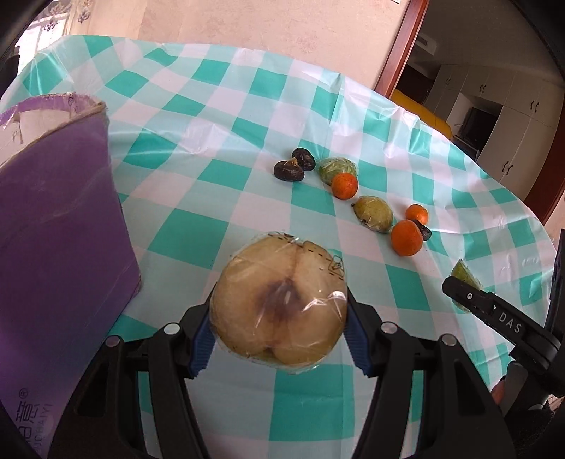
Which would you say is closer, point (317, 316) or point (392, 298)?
point (317, 316)

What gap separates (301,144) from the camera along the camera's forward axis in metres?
0.35

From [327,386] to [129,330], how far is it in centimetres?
13.6

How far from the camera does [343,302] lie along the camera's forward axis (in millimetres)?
89

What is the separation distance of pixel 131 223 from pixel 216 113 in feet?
0.77

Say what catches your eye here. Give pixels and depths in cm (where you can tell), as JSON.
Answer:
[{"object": "round table", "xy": [247, 106], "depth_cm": 33.2}, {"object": "purple box", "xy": [60, 212]}]

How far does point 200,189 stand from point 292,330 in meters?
0.19

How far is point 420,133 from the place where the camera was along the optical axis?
36.2 centimetres

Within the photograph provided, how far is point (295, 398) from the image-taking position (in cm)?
10.7

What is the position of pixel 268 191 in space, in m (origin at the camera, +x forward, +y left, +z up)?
(0.260, 0.016, 0.050)

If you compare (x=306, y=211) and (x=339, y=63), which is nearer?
(x=306, y=211)

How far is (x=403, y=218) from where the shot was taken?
32.4 cm

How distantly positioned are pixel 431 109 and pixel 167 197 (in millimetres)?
4052

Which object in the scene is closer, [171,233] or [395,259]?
[171,233]

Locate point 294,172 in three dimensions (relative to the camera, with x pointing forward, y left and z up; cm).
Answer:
(27.9, -1.7, 7.8)

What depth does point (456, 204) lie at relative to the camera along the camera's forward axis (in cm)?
34.6

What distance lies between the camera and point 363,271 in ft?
0.68

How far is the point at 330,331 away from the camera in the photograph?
85mm
